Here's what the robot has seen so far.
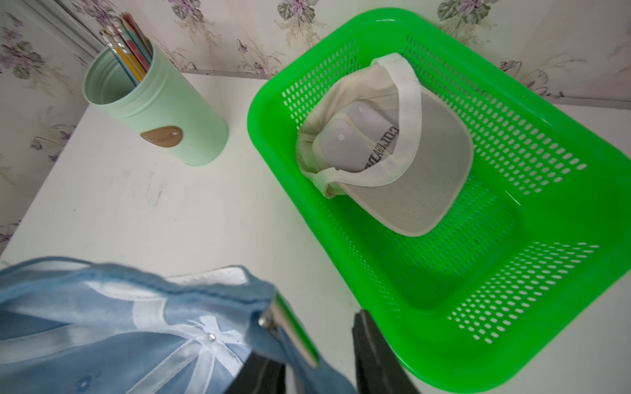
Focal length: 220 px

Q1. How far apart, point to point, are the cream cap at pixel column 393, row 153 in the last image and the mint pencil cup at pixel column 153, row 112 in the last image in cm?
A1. Roughly 31.8 cm

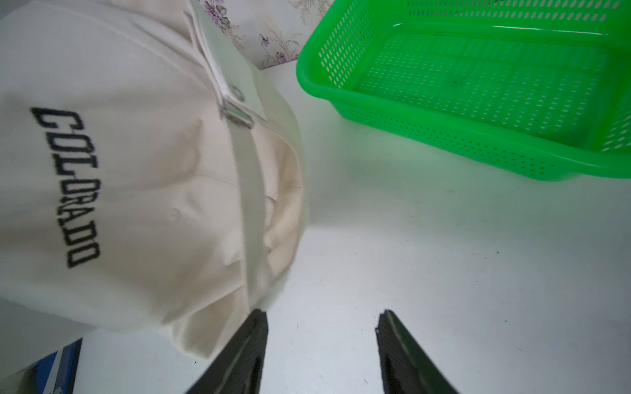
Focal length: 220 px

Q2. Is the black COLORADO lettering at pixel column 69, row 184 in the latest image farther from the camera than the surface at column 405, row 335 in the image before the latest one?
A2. No

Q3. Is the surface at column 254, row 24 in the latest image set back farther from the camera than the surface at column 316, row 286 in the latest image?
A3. Yes

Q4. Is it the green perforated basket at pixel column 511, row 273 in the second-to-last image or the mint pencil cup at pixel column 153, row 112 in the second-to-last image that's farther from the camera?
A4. The mint pencil cup

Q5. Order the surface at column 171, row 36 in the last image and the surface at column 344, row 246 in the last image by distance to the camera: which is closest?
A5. The surface at column 171, row 36 in the last image

